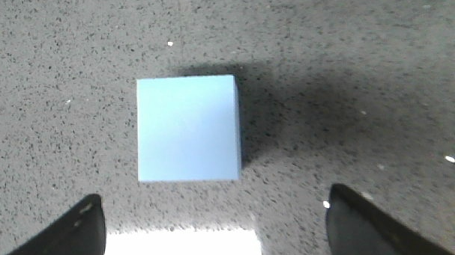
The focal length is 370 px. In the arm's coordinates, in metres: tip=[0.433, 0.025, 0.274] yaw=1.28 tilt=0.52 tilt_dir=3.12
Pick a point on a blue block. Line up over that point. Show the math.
Blue block: at (187, 114)
Going straight down, the gripper lands at: (254, 190)
Gap right in the image ≈ -0.034 m
Gap up in the image ≈ 0.048 m
Image right, in the arm's axes = (cos(yaw), sin(yaw)) = (cos(1.28), sin(1.28)) = (0.287, 0.958)
Image up, in the arm's axes = (-sin(yaw), cos(yaw)) = (-0.958, 0.287)
Move = gap right * image right + gap up * image up = -0.034 * (0.287, 0.958) + 0.048 * (-0.958, 0.287) = (-0.056, -0.019) m
Goal = tip + move = (0.433, 0.025) + (-0.056, -0.019) = (0.377, 0.006) m
Distance to move = sqrt((-0.056)^2 + (-0.019)^2) = 0.059 m
Already lined up (within 0.02 m)? 0.059 >= 0.02, so no
